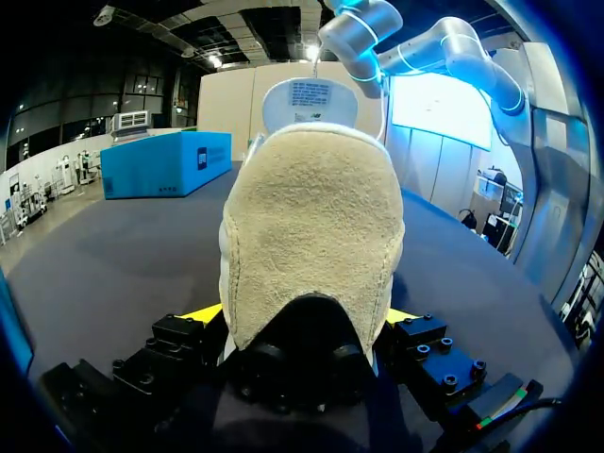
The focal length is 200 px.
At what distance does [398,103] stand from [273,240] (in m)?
2.234

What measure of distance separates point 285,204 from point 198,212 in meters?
0.291

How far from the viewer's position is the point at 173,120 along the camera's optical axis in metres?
5.066

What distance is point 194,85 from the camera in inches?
195.41

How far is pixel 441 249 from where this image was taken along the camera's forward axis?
244mm

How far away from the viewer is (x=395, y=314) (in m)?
0.086

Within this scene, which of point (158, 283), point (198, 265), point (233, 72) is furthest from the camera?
point (233, 72)

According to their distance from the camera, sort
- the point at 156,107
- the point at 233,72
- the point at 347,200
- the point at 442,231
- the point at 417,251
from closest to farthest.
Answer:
the point at 347,200 < the point at 417,251 < the point at 442,231 < the point at 233,72 < the point at 156,107

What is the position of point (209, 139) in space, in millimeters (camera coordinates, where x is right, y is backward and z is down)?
(-242, -451, -245)

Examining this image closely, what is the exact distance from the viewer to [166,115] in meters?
4.895

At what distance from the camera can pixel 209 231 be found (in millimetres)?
245

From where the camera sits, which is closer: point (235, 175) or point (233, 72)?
point (235, 175)

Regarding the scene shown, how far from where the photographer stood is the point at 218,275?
0.171m

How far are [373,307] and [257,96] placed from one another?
2.613 meters

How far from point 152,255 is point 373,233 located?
0.742ft

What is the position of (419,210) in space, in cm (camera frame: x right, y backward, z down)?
(28.2, -41.1, -4.8)

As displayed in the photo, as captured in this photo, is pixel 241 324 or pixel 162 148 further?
pixel 162 148

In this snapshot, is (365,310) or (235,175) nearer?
(365,310)

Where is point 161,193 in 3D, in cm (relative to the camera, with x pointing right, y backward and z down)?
(-30.8, -36.2, -8.3)

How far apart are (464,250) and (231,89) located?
2775mm

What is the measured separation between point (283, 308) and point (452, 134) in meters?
2.048

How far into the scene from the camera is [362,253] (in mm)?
64

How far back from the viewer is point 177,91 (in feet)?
15.153
